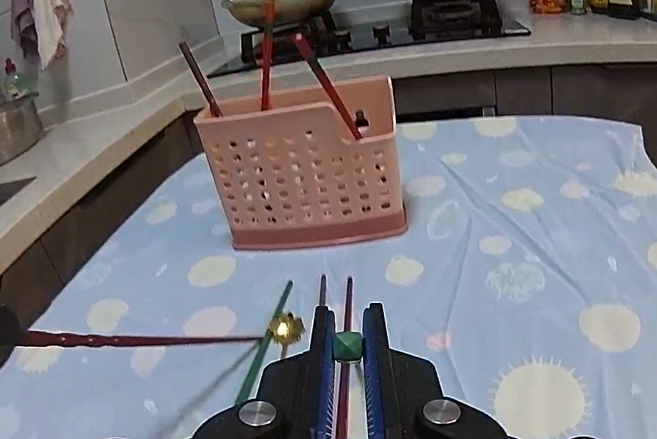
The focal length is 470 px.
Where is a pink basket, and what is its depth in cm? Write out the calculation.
Pixel: (295, 180)
Edge pixels: (215, 181), (396, 155)
Span in pixels = √((396 − 215)² + (181 − 155)²) = 183 px
True span ≈ 17.8 cm
Depth = focal length × true span / span in pixels = 470 × 17.8 / 183 = 45.7 cm
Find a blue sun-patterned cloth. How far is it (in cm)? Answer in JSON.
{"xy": [546, 235], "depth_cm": 41.4}
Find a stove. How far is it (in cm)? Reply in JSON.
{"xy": [446, 20], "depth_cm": 108.5}
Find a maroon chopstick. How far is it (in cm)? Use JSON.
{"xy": [308, 54], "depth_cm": 33.7}
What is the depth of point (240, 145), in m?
0.42
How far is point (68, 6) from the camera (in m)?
0.90
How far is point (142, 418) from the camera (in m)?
0.30
